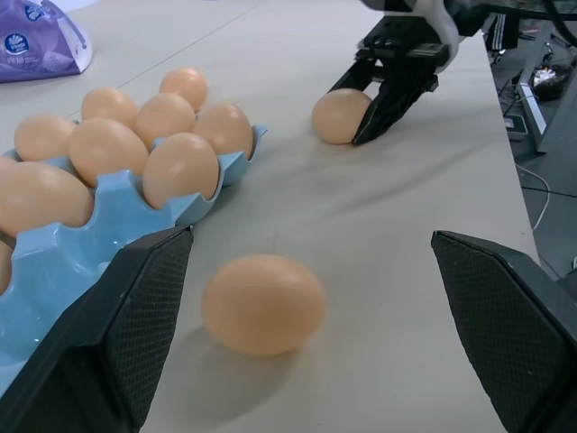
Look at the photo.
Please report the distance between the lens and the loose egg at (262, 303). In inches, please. Estimated at 5.3 in.
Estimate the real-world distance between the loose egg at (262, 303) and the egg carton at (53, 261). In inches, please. Around 3.8 in, point to point.
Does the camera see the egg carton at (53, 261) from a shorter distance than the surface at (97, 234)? Yes
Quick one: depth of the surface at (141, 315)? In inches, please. It's roughly 2.6 in from the lens.
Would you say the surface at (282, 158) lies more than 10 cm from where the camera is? Yes
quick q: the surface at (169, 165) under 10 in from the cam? Yes
